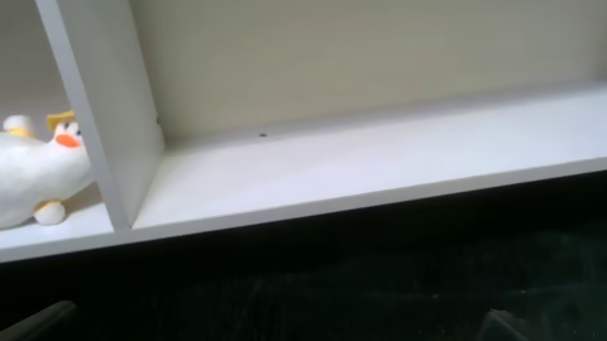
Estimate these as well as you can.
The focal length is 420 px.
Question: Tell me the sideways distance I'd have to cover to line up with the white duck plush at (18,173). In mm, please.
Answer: Left 194 mm

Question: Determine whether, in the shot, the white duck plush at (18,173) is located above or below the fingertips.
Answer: Above

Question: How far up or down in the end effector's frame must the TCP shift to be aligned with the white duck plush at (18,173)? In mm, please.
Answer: Down 60 mm

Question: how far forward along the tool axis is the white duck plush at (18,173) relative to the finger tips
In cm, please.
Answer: 19.0 cm

